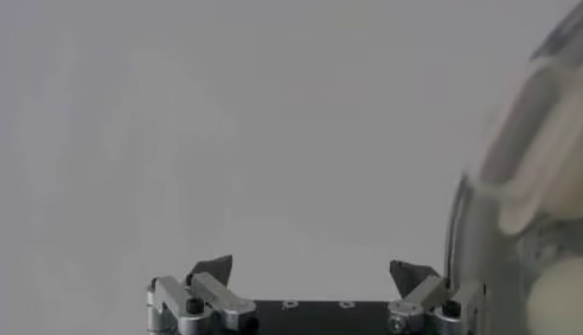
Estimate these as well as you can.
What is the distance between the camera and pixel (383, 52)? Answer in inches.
About 20.9 in.
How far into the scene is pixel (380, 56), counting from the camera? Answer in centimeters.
Roughly 53.3 cm.
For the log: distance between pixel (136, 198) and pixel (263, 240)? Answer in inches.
Roughly 7.9 in in a straight line.
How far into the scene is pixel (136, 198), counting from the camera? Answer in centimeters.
It's about 58.3 cm away.
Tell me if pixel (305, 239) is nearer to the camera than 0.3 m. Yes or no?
No.
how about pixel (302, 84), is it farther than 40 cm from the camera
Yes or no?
Yes.
